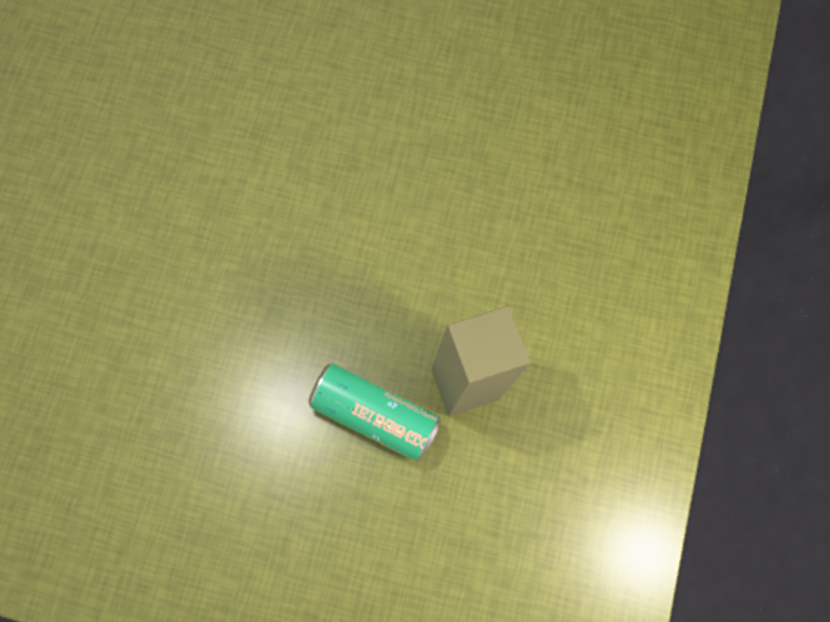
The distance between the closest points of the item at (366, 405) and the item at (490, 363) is 0.5 inches.
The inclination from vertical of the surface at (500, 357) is 90 deg.
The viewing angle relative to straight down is 17 deg.
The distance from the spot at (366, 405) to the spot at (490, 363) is 6.6 inches.
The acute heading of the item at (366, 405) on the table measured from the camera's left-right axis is 26 deg.
